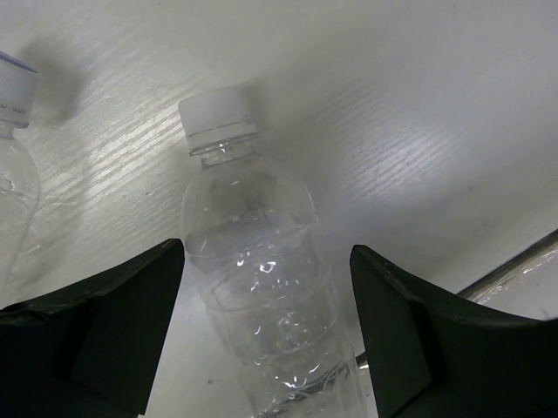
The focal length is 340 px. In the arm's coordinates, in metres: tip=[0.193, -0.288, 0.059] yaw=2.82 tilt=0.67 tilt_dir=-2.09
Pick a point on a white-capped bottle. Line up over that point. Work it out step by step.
White-capped bottle: at (258, 266)
Spot straight below the gripper: (257, 229)
Error right in the image ≈ 0.001 m
Error up in the image ≈ -0.022 m
Image right, in the arm's axes = (cos(yaw), sin(yaw)) = (cos(2.82), sin(2.82)) = (-0.949, 0.316)
Image up, in the arm's axes = (-sin(yaw), cos(yaw)) = (-0.316, -0.949)
Move = error right × image right + error up × image up = 0.001 × (-0.949, 0.316) + (-0.022) × (-0.316, -0.949) = (0.006, 0.021) m
Goal = tip + move = (0.193, -0.288) + (0.006, 0.021) = (0.199, -0.267) m
Distance to move = √(0.006² + 0.021²) = 0.022 m
Already lined up (within 0.02 m)? 0.022 ≥ 0.02, so no
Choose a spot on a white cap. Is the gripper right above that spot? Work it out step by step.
White cap: at (18, 77)
Spot straight below the gripper: (257, 229)
Error right in the image ≈ -0.094 m
Error up in the image ≈ 0.070 m
Image right, in the arm's axes = (cos(yaw), sin(yaw)) = (cos(2.82), sin(2.82)) = (-0.949, 0.316)
Image up, in the arm's axes = (-sin(yaw), cos(yaw)) = (-0.316, -0.949)
Move = error right × image right + error up × image up = -0.094 × (-0.949, 0.316) + 0.070 × (-0.316, -0.949) = (0.067, -0.096) m
Goal = tip + move = (0.193, -0.288) + (0.067, -0.096) = (0.260, -0.384) m
Distance to move = √(0.067² + (-0.096)²) = 0.117 m
Lined up (within 0.02 m)? 0.117 ≥ 0.02, so no
